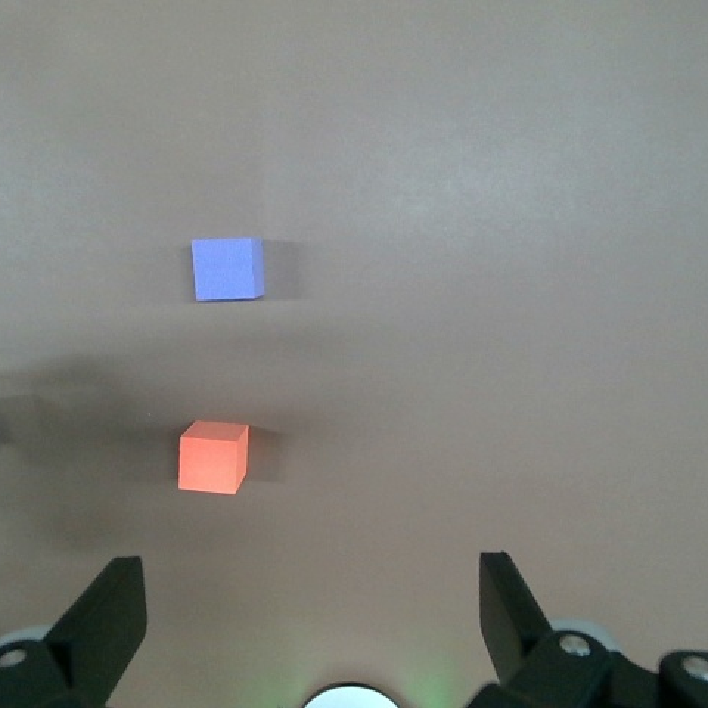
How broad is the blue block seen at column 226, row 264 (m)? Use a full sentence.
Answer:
The width across the blue block seen at column 226, row 264 works out to 0.069 m.
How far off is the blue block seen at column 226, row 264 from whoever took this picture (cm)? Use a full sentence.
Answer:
In camera coordinates, the blue block seen at column 226, row 264 has a depth of 56.4 cm.
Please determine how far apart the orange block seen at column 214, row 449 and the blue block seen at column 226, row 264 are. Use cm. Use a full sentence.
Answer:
The 3D distance between the orange block seen at column 214, row 449 and the blue block seen at column 226, row 264 comes to 19.4 cm.
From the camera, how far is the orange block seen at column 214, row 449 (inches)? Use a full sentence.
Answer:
Looking through the camera, the orange block seen at column 214, row 449 is about 23.8 in away.
